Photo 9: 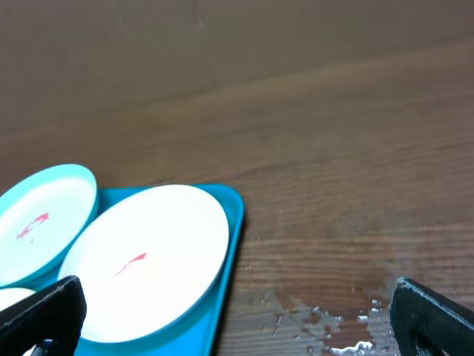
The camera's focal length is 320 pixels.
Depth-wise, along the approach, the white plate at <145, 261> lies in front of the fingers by 19.9 cm.
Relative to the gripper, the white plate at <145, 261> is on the left.
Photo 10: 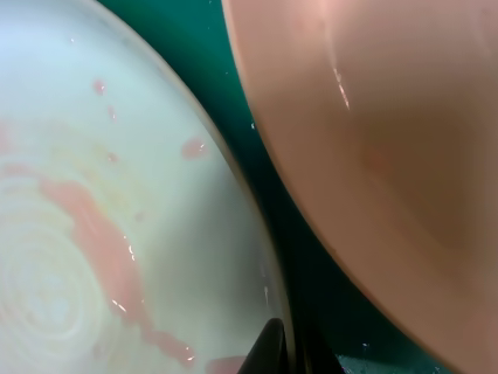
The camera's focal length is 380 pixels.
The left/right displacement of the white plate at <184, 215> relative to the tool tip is 2.8 cm to the left.
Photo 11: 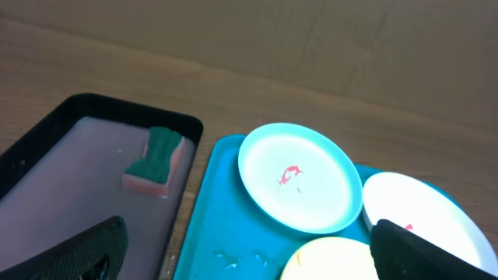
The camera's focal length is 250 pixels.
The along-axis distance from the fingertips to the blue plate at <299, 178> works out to 24.4 cm.
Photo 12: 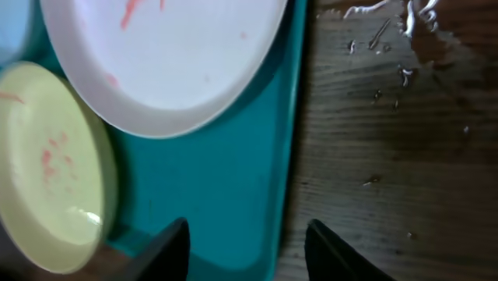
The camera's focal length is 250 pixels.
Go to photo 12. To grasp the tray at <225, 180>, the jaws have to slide left.
